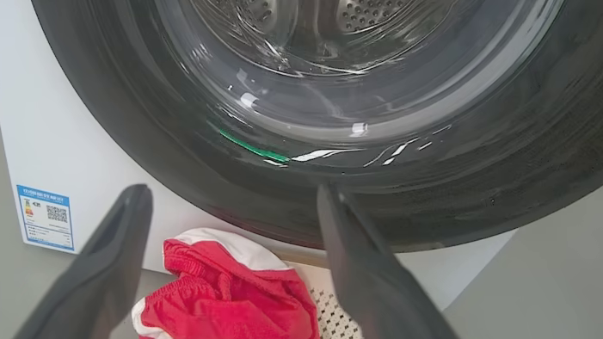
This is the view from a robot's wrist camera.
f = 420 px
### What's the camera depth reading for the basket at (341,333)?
57.3 cm

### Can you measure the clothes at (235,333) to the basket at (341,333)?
20.6 cm

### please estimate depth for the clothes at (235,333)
40.8 cm

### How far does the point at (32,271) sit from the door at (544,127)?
60.7 cm

